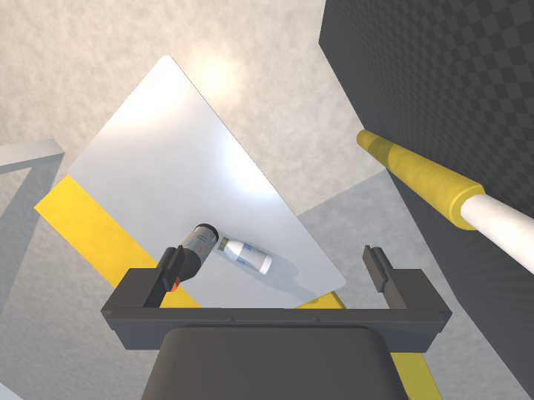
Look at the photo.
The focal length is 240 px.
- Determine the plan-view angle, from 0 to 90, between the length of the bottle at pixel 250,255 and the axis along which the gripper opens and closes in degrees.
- Roughly 25°.
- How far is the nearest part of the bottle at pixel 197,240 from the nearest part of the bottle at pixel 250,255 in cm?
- Roughly 1 cm.
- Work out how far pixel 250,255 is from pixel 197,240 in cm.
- Roughly 11 cm.
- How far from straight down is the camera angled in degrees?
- Roughly 24°.
